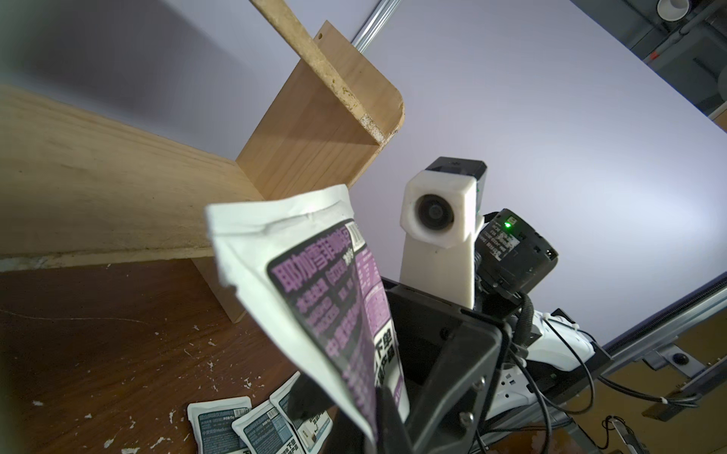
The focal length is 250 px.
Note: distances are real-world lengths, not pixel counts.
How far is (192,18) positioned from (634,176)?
93.3 cm

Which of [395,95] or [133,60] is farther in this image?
[133,60]

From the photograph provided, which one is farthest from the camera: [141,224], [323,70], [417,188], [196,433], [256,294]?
[196,433]

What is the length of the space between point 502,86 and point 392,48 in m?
0.30

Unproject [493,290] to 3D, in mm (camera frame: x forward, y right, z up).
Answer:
(225, 114, -37)

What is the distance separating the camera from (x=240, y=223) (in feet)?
0.21

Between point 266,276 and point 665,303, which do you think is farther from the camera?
point 665,303

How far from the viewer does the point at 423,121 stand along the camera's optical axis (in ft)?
2.28

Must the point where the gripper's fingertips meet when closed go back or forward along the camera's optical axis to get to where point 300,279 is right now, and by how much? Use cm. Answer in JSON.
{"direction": "back", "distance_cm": 2.7}

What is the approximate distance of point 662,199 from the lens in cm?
56.8

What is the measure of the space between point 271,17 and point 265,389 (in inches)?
18.98

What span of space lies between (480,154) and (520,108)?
0.421ft

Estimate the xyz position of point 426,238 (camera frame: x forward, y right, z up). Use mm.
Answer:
(142, 35, 4)

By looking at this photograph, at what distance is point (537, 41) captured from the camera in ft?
1.97

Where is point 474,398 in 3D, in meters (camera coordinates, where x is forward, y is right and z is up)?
(0.129, 0.056, -0.072)

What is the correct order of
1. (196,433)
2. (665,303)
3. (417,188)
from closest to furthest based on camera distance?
(417,188), (196,433), (665,303)

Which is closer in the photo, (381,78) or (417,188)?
(417,188)

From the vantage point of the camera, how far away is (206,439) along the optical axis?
0.33 m

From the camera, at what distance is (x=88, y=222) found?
0.20m

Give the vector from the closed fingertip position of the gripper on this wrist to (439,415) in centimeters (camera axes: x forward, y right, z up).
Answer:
(0.0, 2.8, -0.9)

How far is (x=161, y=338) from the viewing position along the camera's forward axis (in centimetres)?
38.4

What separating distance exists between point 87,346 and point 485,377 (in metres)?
0.45

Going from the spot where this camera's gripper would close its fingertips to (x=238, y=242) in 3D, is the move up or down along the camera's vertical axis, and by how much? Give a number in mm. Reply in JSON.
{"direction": "up", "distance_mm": 51}

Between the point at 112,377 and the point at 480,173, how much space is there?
0.46 metres

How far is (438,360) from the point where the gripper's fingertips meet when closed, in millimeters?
41

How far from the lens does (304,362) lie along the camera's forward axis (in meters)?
0.06

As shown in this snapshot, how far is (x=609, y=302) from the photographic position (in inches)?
24.39
